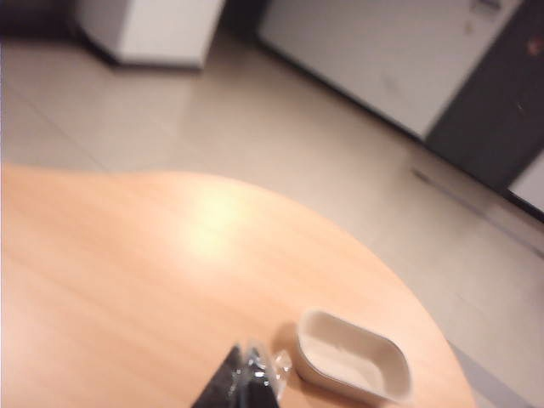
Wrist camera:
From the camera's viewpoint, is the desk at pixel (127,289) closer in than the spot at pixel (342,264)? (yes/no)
yes
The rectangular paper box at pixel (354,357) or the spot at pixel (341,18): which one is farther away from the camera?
the spot at pixel (341,18)
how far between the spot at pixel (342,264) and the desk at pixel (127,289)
0.44 m
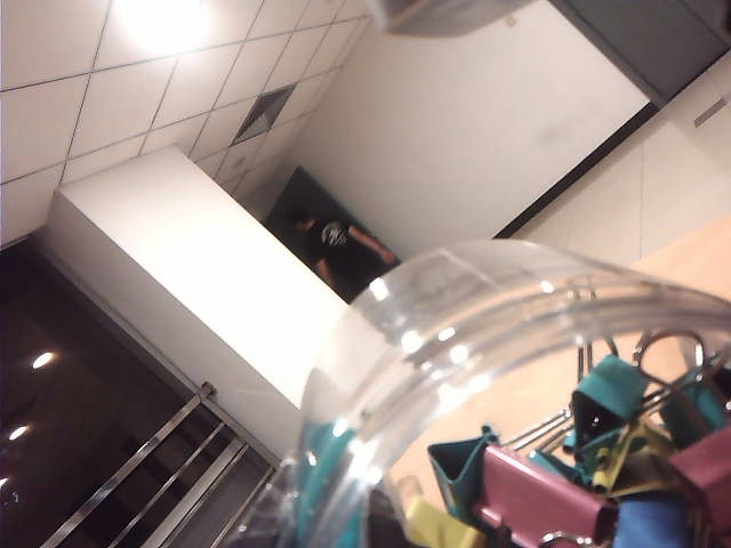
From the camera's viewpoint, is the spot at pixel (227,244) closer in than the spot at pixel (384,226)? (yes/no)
yes
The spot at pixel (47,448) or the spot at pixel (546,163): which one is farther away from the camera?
the spot at pixel (546,163)
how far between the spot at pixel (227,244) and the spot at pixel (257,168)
1.41 m
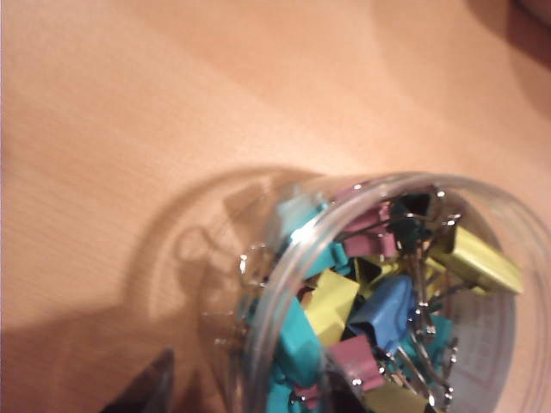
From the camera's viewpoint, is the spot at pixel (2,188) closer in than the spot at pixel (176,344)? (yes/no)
yes
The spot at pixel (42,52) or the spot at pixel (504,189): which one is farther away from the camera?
the spot at pixel (504,189)
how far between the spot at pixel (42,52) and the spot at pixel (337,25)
0.10 m
